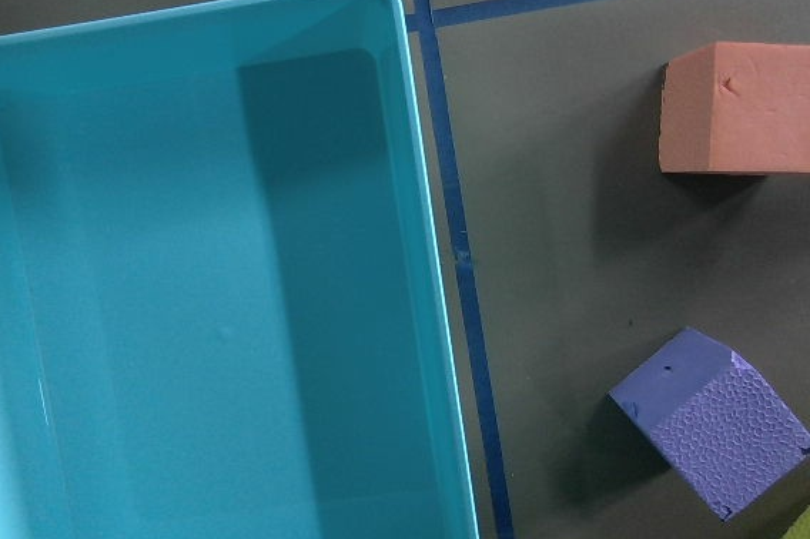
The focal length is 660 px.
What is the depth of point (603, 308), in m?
0.380
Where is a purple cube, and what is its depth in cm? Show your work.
Pixel: (716, 421)
Endpoints: (666, 460), (762, 376)
Size in the image = √((762 - 666)² + (460 - 376)²) = 128 px
Real size ≈ 6.2 cm
Distance = focal length · real size / size in the image = 660 · 6.2 / 128 = 32.0 cm
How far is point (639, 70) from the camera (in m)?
0.370
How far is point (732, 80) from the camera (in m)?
0.314
